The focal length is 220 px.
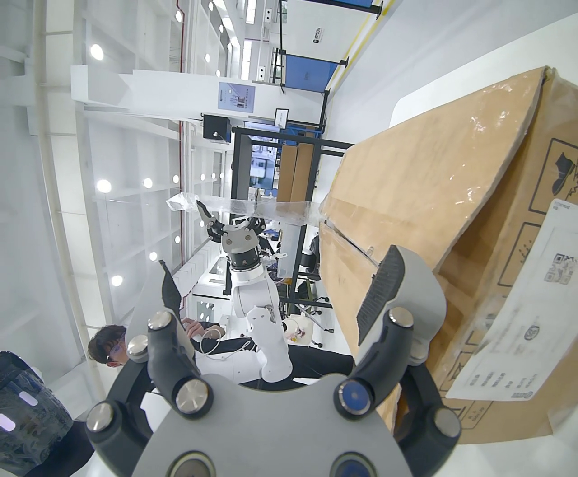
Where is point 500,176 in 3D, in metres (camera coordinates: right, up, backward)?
(0.096, 0.029, -0.091)

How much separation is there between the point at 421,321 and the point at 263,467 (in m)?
0.061

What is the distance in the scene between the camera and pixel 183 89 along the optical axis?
3.749 m

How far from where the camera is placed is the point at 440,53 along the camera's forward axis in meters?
1.159

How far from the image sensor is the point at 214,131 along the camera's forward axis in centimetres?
401.3

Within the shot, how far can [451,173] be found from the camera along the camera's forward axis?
4.69 inches

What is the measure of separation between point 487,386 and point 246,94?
14.807ft

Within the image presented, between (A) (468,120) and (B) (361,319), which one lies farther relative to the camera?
(A) (468,120)

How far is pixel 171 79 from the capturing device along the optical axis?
3.696 m

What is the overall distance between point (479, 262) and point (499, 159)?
5.1 cm

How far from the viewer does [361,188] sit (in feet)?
0.810

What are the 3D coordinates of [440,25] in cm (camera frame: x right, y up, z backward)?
(93.4, 129.4, -116.8)

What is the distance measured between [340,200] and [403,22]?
2.332 m

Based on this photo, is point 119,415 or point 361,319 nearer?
point 119,415

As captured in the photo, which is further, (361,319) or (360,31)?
(360,31)

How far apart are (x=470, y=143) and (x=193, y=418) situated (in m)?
0.165

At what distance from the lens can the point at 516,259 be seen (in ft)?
0.330

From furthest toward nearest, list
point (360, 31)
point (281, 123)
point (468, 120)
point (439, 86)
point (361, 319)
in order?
point (281, 123)
point (360, 31)
point (439, 86)
point (468, 120)
point (361, 319)

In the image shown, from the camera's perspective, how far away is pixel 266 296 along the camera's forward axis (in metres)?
0.461

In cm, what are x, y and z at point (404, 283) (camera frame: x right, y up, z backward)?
(4.2, -1.5, -7.6)

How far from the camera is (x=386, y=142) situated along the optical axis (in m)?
0.215

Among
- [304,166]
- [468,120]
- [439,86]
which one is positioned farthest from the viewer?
[304,166]
